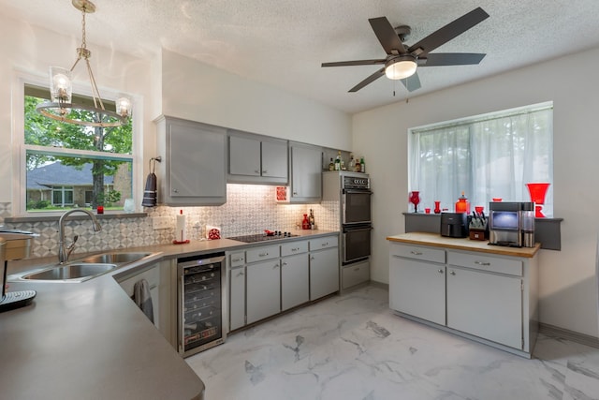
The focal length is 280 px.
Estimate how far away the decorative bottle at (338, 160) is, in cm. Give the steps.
Opposite edges: (338, 151), (338, 170)
True size ≈ 29.3 cm
Apparent size = 170 - 151 = 19 px
Depth = focal length * true size / apparent size = 280 * 29.3 / 19 = 431.8 cm
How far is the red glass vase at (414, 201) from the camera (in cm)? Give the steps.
Opposite edges: (414, 190), (414, 212)
True size ≈ 29.9 cm
Apparent size = 212 - 190 = 22 px
Depth = focal length * true size / apparent size = 280 * 29.9 / 22 = 380.5 cm
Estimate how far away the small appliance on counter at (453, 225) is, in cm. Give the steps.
Opposite edges: (440, 225), (467, 225)
True size ≈ 30.4 cm
Apparent size = 467 - 440 = 27 px
Depth = focal length * true size / apparent size = 280 * 30.4 / 27 = 315.3 cm
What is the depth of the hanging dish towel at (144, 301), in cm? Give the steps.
Opposite edges: (143, 278), (153, 323)
True size ≈ 32.2 cm
Apparent size = sqrt((153 - 143)^2 + (323 - 278)^2) = 46 px
Depth = focal length * true size / apparent size = 280 * 32.2 / 46 = 196.0 cm
